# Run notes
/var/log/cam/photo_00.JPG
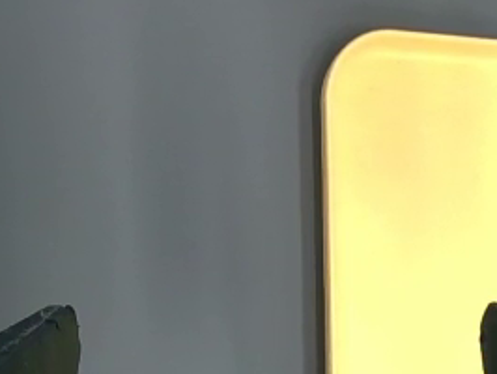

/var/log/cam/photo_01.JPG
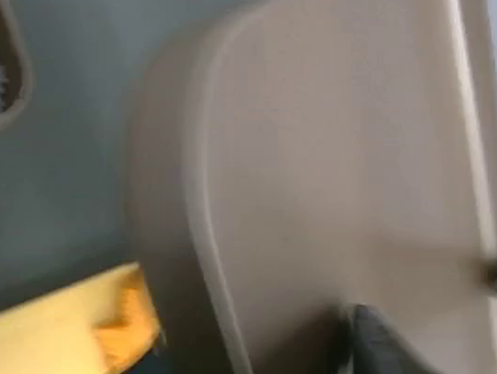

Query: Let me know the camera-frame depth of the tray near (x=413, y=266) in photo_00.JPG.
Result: 34 cm
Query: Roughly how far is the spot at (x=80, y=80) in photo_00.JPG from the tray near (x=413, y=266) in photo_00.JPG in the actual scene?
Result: 17 cm
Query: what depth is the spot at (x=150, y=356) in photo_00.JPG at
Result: 30 cm
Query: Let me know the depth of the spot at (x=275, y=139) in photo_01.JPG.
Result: 13 cm
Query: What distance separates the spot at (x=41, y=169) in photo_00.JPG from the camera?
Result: 30 cm
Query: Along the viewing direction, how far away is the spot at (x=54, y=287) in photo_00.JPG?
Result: 29 cm
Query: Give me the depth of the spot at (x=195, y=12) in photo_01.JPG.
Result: 45 cm
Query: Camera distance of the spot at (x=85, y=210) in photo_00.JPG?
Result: 30 cm
